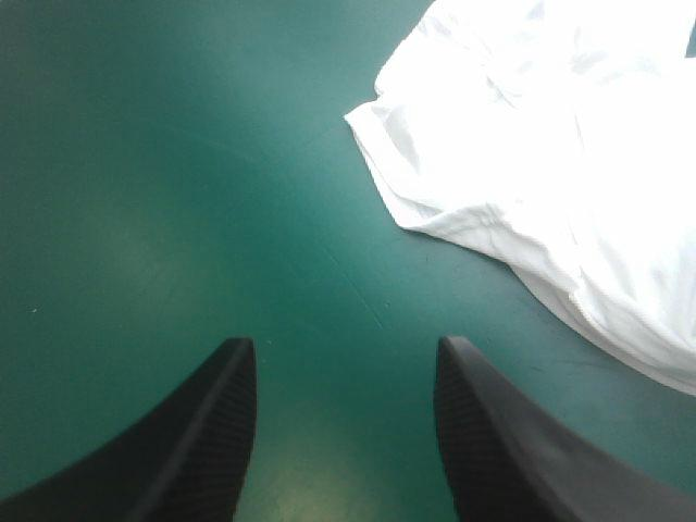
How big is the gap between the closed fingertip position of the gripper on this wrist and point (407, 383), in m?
0.241

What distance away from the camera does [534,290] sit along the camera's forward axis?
33.7cm

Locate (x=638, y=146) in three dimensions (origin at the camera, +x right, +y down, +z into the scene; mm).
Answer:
(181, -54, 333)

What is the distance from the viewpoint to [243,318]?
1.268 feet

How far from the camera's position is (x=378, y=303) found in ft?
1.188

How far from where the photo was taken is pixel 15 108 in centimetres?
48.2

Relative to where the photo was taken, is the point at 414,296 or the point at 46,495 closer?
the point at 46,495

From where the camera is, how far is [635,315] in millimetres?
311

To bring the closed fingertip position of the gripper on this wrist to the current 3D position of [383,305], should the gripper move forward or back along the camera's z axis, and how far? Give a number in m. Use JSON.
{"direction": "forward", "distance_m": 0.241}

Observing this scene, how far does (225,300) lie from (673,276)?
0.288 m

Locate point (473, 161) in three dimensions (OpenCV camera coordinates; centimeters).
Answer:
(8.6, -4.8, 35.6)

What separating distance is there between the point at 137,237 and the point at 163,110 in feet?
0.347

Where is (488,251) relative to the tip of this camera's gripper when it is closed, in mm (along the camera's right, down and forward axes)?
(90, -21, 220)

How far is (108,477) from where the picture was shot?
0.220 feet

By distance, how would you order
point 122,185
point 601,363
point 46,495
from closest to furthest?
1. point 46,495
2. point 601,363
3. point 122,185

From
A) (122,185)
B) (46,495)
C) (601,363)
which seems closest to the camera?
(46,495)

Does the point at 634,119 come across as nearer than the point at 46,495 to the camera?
No

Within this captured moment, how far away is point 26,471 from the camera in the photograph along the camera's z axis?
1.351 ft

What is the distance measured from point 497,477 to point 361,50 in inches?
14.37

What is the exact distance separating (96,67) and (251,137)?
0.167 m

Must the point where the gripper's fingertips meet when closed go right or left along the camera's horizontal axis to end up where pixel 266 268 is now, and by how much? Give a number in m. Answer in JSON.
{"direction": "left", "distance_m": 0.057}

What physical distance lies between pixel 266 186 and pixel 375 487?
21.9cm

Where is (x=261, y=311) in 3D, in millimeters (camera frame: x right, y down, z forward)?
(-59, 55, 384)

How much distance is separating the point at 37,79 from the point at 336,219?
311 mm

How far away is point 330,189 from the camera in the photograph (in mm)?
386

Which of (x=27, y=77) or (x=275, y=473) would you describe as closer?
(x=275, y=473)

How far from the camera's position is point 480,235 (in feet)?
1.121
